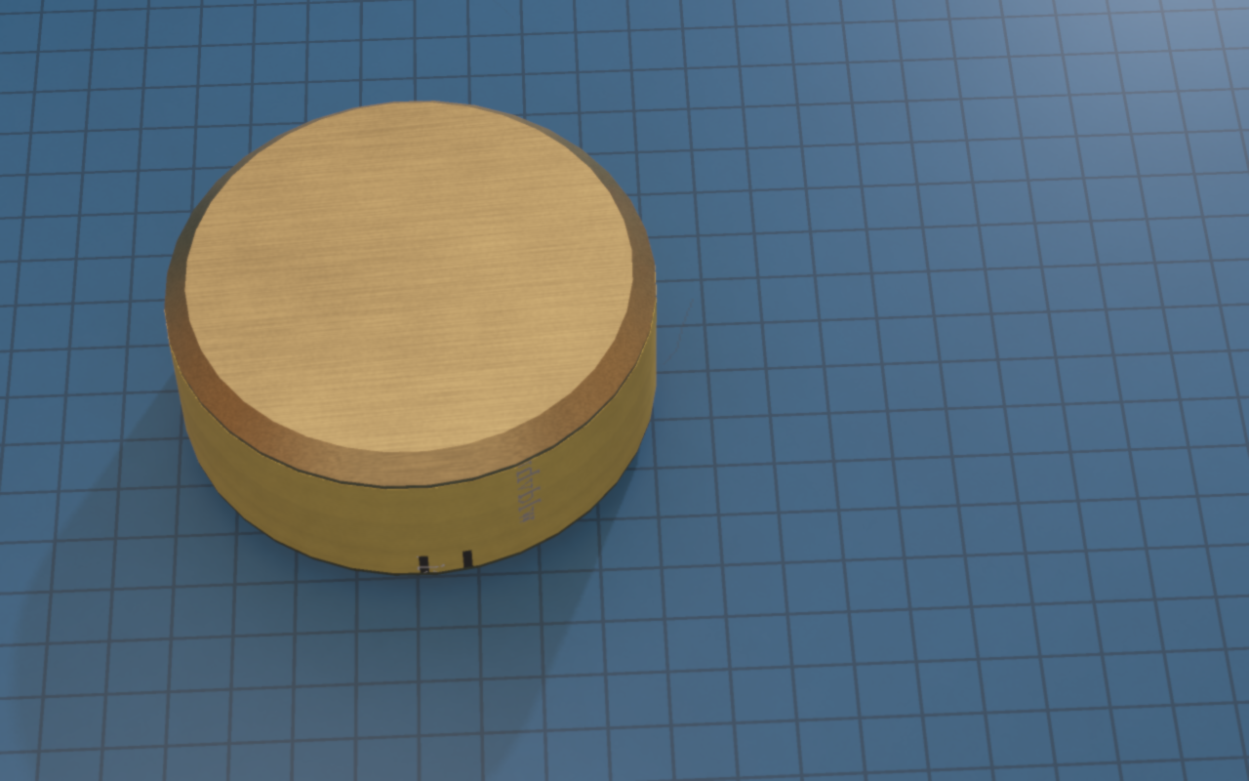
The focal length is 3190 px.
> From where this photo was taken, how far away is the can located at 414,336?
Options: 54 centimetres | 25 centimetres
54 centimetres
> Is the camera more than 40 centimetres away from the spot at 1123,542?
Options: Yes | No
Yes
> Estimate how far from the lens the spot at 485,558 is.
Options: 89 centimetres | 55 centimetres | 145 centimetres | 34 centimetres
55 centimetres
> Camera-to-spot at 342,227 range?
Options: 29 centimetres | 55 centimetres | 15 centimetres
55 centimetres
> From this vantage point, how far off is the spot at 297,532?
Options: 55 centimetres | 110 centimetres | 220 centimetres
55 centimetres
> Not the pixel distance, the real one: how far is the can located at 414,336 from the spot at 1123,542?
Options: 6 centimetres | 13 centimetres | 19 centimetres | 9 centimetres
13 centimetres
